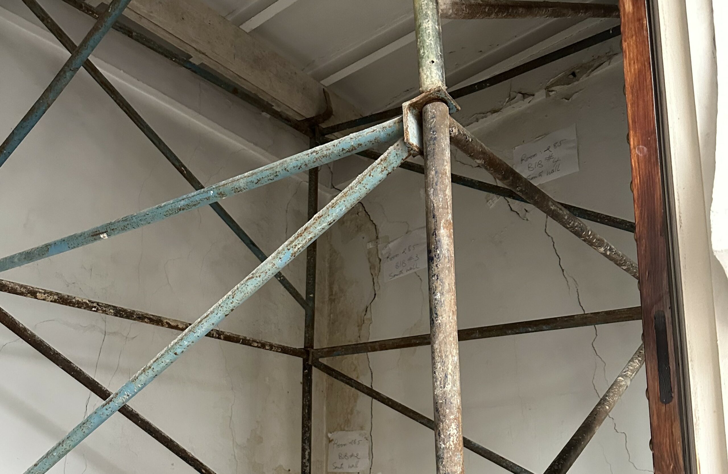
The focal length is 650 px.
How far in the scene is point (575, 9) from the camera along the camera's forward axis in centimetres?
187

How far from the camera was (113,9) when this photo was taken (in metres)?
2.01

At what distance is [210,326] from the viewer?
1318mm

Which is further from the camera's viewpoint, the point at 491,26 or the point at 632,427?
the point at 491,26

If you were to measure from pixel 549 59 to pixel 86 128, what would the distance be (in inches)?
72.8

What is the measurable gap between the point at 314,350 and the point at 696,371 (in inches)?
86.0

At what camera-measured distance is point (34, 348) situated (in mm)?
2111

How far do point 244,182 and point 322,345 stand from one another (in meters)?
2.10

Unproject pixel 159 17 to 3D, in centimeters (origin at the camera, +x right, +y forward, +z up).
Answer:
(-78, 246, 84)

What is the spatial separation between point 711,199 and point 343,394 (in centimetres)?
261

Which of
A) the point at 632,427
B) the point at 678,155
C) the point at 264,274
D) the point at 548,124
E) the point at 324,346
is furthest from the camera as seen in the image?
the point at 324,346

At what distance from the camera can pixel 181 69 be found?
2.96 meters

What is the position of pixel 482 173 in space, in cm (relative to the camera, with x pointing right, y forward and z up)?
(54, 296, 29)

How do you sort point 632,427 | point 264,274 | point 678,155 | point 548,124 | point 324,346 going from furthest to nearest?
point 324,346 → point 548,124 → point 632,427 → point 264,274 → point 678,155

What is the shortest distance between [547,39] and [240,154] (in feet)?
5.01

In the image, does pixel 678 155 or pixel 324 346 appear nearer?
pixel 678 155

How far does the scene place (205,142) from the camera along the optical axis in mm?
3020

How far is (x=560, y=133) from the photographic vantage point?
276cm

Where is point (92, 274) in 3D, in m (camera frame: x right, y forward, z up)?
(-1.03, 2.44, -0.14)

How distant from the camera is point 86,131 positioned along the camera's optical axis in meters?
2.54

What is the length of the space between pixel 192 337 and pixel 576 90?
2.08 m

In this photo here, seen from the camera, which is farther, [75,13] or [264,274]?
[75,13]

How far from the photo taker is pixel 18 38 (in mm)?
2383
